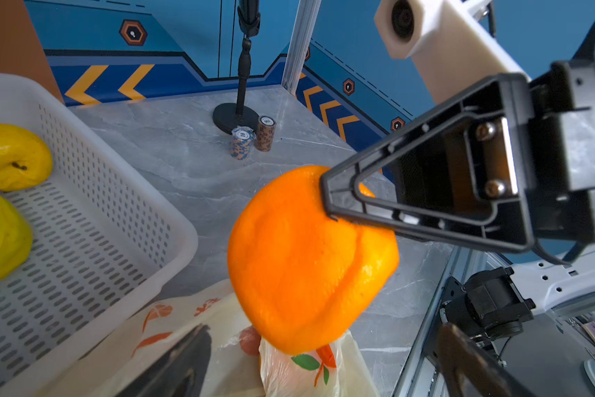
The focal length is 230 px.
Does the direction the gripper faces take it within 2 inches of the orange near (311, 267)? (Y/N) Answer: Y
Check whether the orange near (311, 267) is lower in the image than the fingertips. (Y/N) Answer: N.
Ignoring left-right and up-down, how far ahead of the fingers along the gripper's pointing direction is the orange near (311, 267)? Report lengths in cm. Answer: About 0.7 centimeters along the axis.
